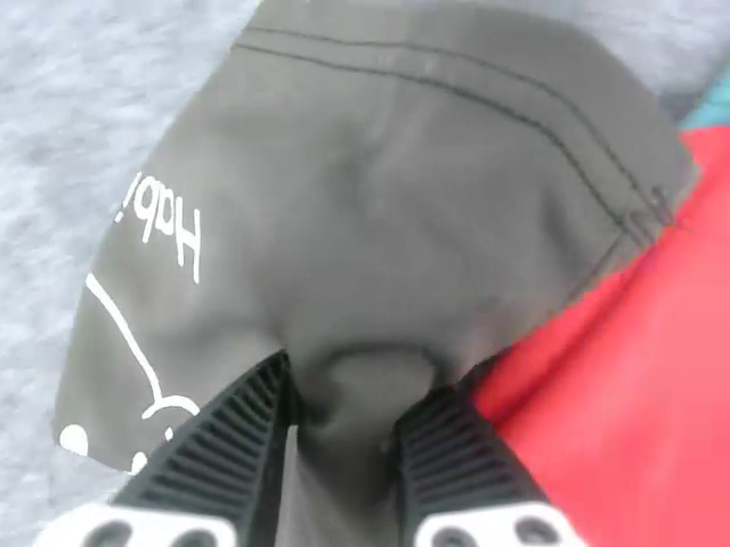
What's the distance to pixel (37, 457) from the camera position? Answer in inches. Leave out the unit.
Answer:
7.6
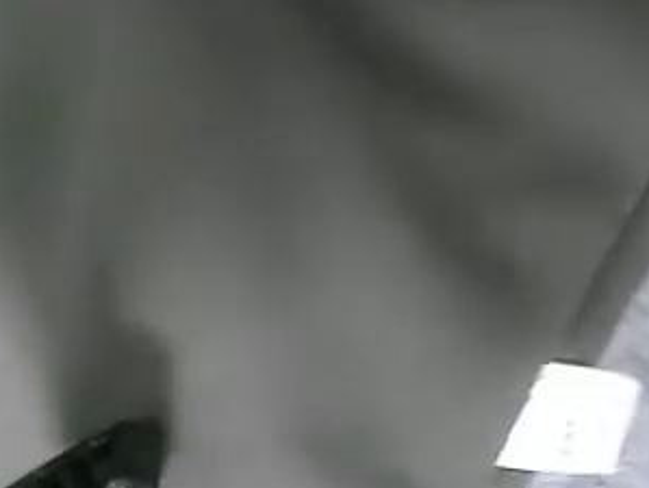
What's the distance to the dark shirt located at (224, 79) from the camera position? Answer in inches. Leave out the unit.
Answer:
5.1
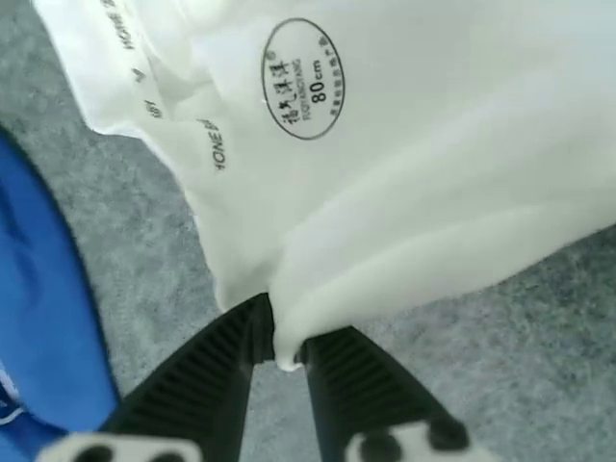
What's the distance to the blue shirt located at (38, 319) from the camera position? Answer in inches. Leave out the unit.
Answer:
7.7
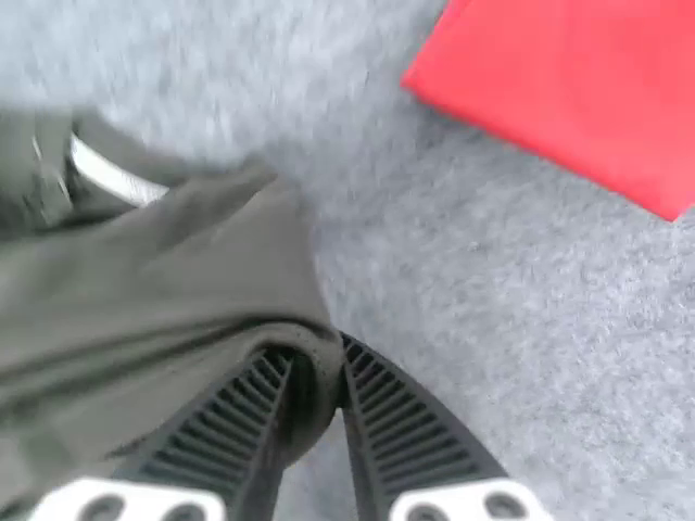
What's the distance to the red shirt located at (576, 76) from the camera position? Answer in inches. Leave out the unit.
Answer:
9.4
